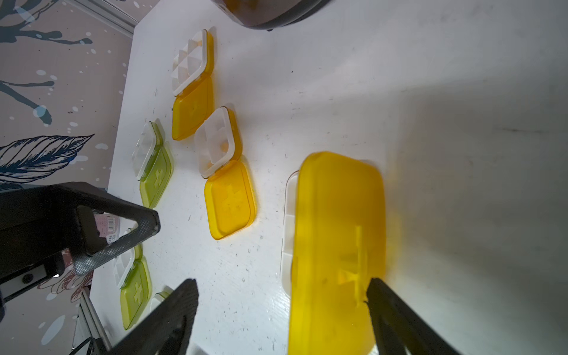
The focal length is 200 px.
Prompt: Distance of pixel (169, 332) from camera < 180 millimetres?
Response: yes

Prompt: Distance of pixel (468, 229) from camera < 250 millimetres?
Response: yes

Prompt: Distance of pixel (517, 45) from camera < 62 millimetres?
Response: no

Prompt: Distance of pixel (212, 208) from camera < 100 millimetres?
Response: no

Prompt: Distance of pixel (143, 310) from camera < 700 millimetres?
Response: yes

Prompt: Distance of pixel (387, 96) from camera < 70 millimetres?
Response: no

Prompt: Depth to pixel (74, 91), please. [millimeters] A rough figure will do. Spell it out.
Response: five hundred twenty-seven millimetres

